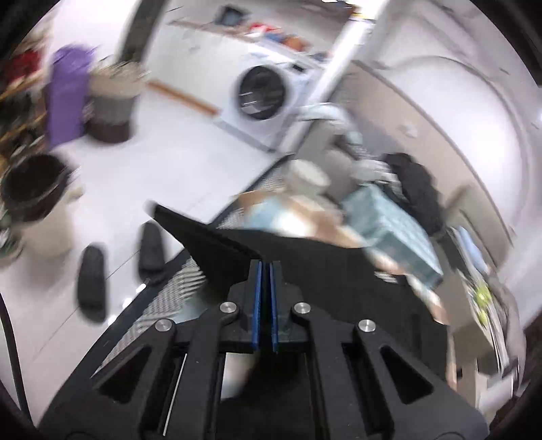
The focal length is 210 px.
Query: What depth would a depth sensor at the camera report for the point at column 123, row 223, in millimeters?
Result: 797 mm.
Query: What's the distance between the point at column 146, row 291 and the point at column 123, row 223, in millimeters?
Result: 363 mm.
Query: How far off is the point at column 129, row 163 from whoever took this picture, in millimeters?
Result: 1075 mm.
